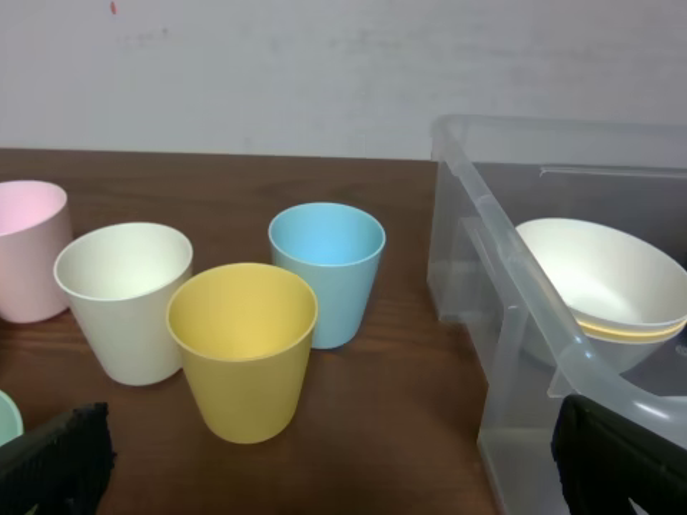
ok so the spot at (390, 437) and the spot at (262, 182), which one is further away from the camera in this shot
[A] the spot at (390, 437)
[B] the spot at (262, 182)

B

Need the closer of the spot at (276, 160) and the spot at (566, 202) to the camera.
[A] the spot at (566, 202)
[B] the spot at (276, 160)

A

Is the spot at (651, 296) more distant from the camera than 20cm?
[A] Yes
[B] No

A

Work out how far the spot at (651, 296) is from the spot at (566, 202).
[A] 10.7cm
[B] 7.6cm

A

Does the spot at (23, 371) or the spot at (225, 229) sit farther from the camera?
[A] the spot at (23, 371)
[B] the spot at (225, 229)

B

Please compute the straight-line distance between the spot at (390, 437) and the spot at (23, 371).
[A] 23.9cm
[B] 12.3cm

A

